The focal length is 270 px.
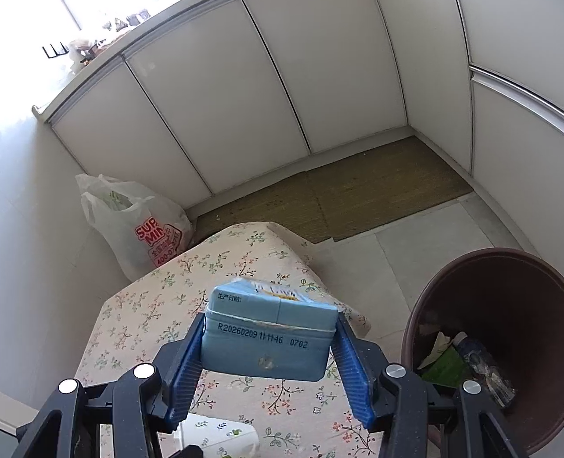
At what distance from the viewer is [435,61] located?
538 millimetres

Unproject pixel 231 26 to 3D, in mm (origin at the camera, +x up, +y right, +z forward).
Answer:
(620, -144, 640)

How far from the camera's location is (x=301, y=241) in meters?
0.65

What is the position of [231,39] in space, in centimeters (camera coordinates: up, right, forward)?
(58.5, -14.5, 66.9)

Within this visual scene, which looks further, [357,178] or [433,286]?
[357,178]

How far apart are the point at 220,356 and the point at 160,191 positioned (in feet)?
3.36

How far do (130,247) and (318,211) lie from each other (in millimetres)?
660

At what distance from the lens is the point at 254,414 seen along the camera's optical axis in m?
0.28

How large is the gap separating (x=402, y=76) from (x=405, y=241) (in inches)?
23.05

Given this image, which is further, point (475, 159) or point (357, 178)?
point (357, 178)

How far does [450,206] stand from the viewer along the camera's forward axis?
0.70 m

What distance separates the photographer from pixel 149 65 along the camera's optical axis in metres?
0.67

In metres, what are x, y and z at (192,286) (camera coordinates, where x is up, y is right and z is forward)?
(-0.105, -0.165, 0.475)

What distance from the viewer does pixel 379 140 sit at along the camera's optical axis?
0.99m

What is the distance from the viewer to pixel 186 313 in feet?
1.43

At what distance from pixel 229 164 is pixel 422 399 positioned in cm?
98.2

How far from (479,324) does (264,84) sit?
85.8 centimetres

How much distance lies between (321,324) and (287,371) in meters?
0.02

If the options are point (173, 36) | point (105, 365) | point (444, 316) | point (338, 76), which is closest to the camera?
point (444, 316)

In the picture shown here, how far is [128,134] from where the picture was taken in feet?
2.64

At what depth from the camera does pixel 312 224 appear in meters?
0.85

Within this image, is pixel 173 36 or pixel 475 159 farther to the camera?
pixel 173 36

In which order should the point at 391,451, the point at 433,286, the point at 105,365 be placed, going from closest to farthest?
1. the point at 391,451
2. the point at 433,286
3. the point at 105,365
